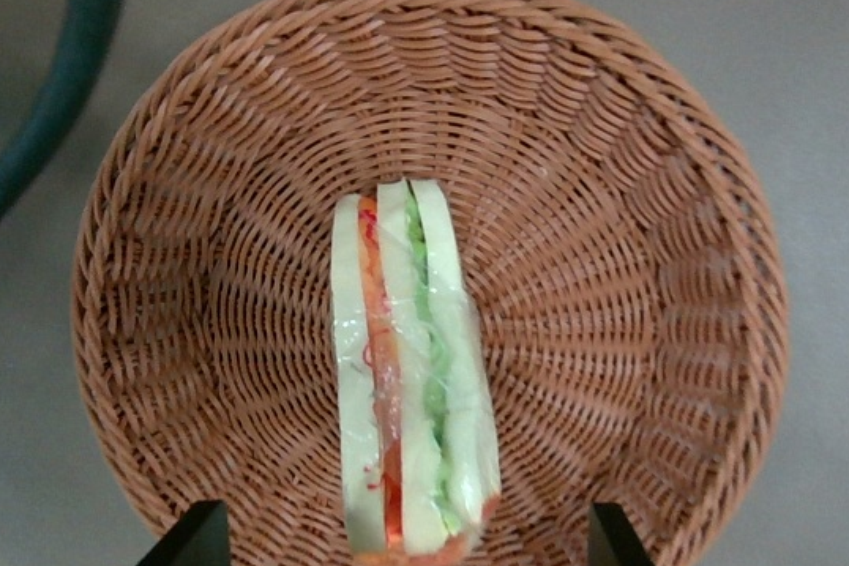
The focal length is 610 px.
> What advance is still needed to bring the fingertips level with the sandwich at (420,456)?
~2.9cm
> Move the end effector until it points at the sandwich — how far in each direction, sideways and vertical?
0.0cm to the right, 0.4cm up
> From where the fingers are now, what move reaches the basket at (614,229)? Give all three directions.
8.2cm to the right, 7.2cm up, 12.1cm forward
